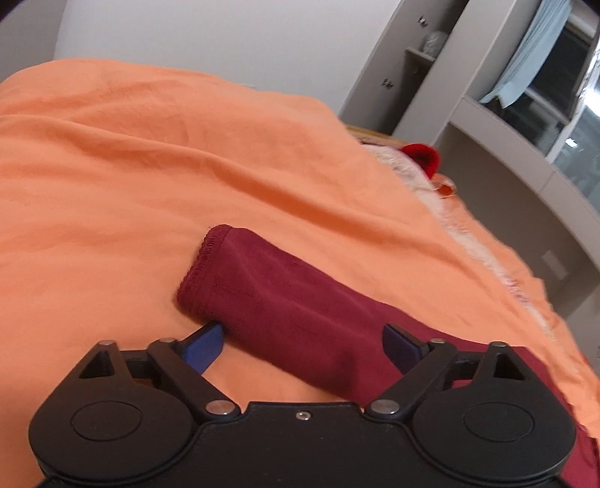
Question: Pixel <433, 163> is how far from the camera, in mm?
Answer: Around 995 mm.

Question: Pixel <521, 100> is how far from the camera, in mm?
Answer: Around 1500 mm.

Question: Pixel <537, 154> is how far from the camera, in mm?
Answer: Around 1091 mm.

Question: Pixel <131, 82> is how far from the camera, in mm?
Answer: Around 232 mm.

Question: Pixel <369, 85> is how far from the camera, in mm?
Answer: Around 1586 mm.

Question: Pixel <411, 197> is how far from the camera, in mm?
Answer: Around 492 mm.

